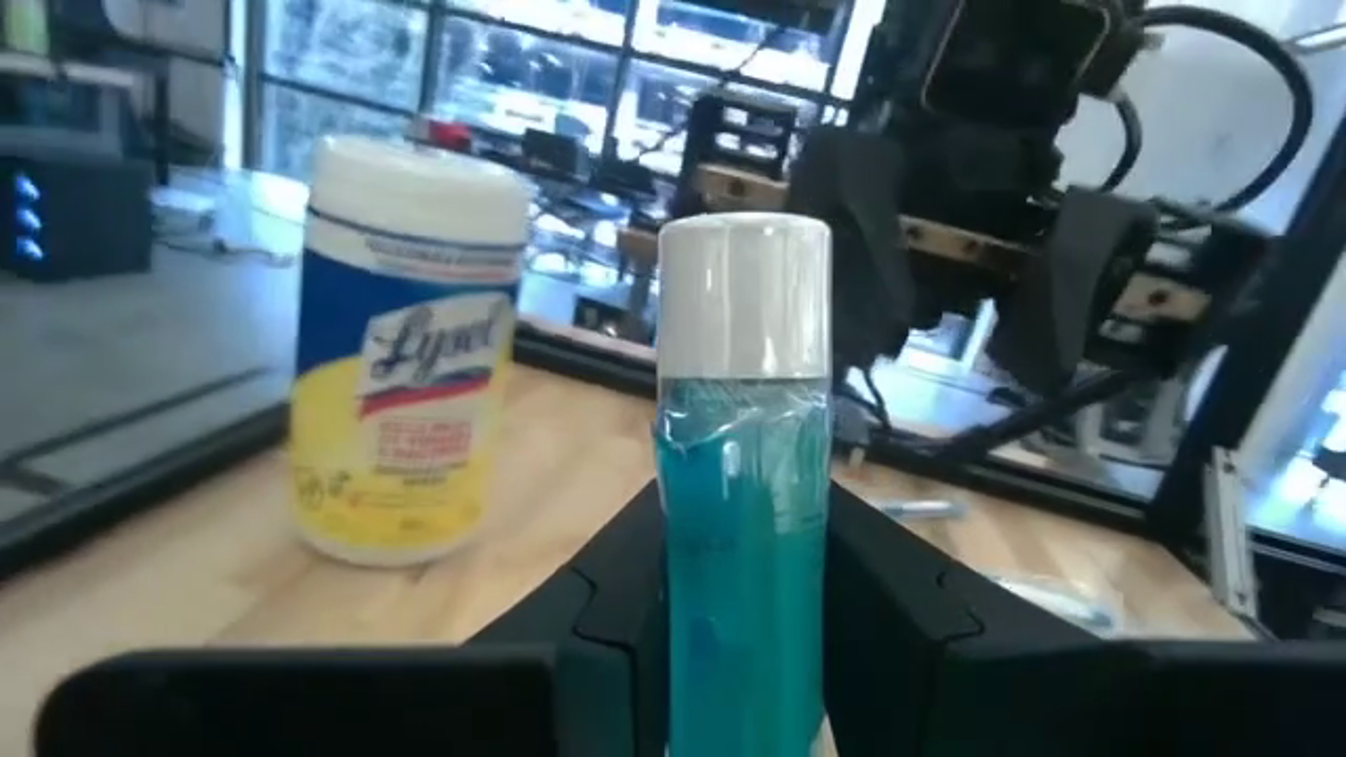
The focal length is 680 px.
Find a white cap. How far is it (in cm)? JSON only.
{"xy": [745, 261], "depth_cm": 8.4}
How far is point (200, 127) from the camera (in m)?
4.389
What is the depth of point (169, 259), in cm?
350.0
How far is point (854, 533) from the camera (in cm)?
8.3
